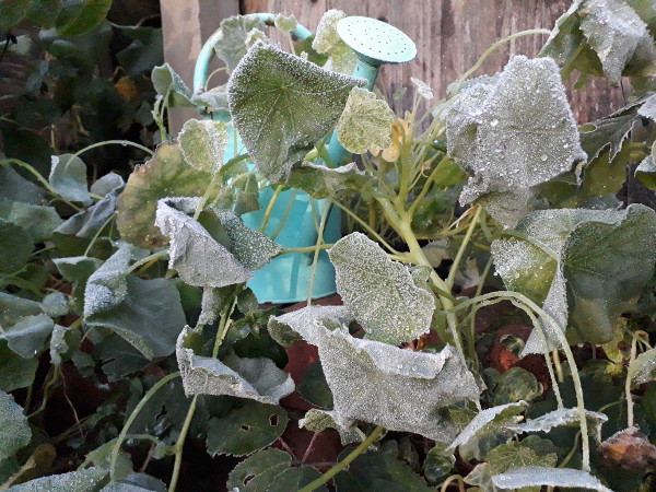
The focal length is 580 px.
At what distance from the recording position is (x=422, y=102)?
967 mm

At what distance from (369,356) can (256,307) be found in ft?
0.58

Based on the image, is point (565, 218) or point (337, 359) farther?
point (565, 218)

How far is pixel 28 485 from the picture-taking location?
0.46 metres

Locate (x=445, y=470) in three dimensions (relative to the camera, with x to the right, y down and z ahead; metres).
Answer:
(0.10, 0.20, 0.51)

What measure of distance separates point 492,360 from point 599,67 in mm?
299

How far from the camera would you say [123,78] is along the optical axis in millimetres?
1456

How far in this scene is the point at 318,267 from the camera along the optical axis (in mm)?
733

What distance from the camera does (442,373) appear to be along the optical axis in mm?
372

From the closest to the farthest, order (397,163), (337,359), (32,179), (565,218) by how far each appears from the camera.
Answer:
1. (337,359)
2. (565,218)
3. (397,163)
4. (32,179)

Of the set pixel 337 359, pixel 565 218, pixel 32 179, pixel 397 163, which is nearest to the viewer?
pixel 337 359

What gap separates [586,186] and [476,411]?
259 millimetres

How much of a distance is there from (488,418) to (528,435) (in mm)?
154

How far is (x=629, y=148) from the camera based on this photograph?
53 cm

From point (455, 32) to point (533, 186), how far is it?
526mm

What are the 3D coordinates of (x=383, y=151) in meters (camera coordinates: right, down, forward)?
(0.06, -0.10, 0.62)

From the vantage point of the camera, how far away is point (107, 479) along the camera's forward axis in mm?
535

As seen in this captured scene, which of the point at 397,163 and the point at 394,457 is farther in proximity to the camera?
the point at 397,163

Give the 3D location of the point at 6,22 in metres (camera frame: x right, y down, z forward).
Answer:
(-0.42, -0.29, 0.77)

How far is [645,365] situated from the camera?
44cm

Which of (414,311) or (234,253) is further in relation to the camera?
(234,253)

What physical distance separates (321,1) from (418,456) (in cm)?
84

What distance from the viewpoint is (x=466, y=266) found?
73 centimetres
